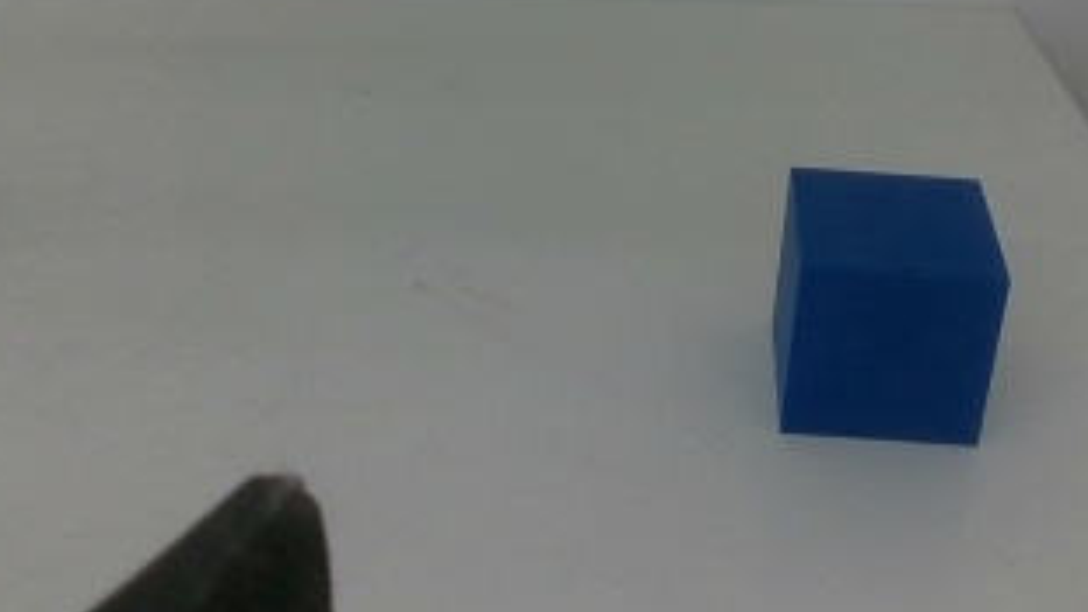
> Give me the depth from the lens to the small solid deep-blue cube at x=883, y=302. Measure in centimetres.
37.0 centimetres
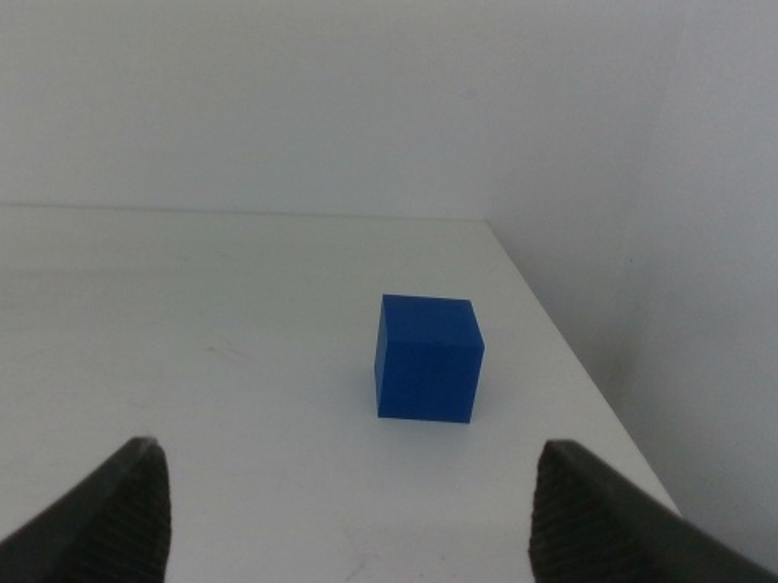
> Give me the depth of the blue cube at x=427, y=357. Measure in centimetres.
37.0 centimetres
